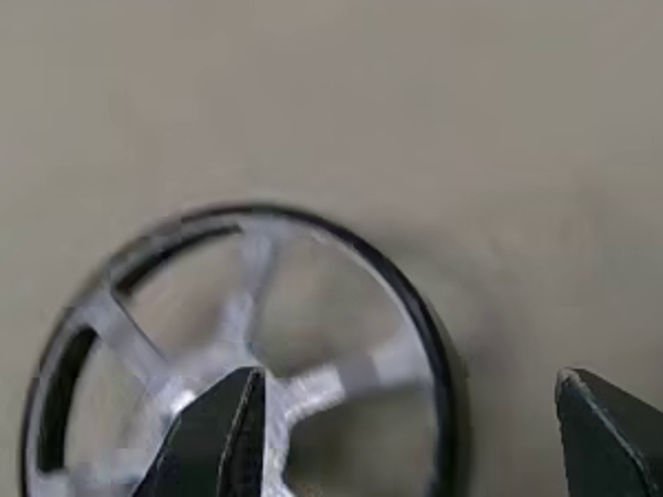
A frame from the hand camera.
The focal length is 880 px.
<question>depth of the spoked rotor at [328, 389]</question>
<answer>Its depth is about 13.6 cm.</answer>
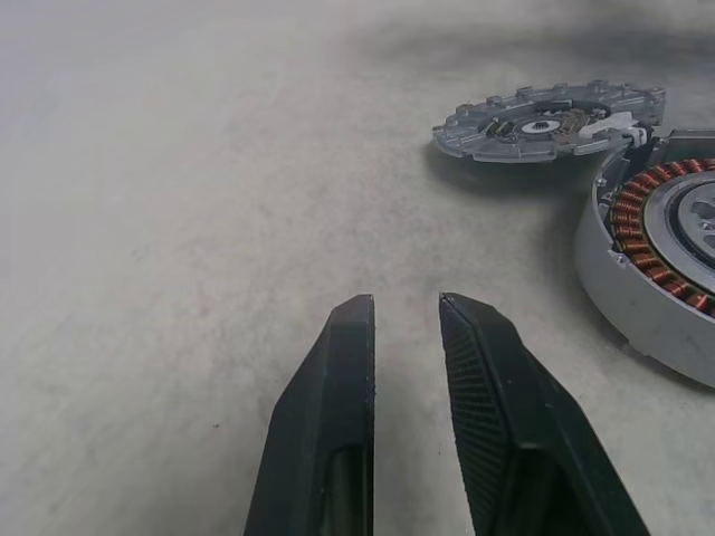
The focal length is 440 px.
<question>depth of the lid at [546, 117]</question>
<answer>Its depth is about 17.6 cm.</answer>
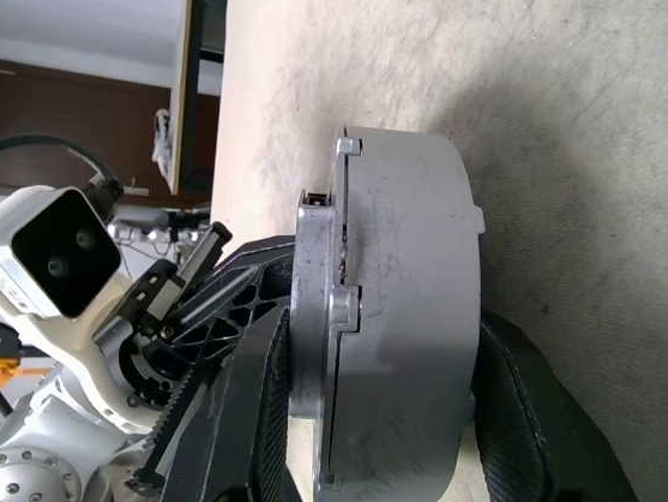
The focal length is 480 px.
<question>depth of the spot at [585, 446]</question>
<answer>Its depth is about 6.4 cm.</answer>
